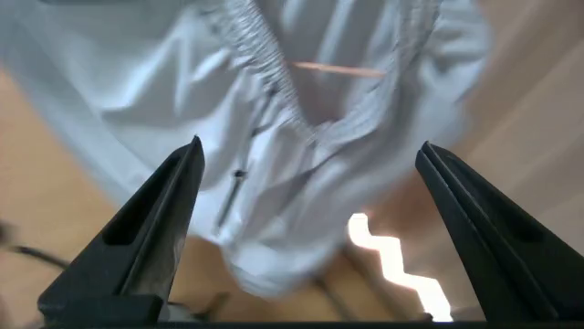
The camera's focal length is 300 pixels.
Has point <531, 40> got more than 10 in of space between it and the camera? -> Yes
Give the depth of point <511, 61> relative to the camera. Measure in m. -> 0.559 m, roughly.
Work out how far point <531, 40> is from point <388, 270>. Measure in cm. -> Roughly 85.3 cm.
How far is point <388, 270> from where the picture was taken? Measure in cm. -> Roughly 110.4 cm.
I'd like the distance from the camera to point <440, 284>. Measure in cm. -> Looks like 101.2 cm.
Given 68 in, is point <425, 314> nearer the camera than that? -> Yes
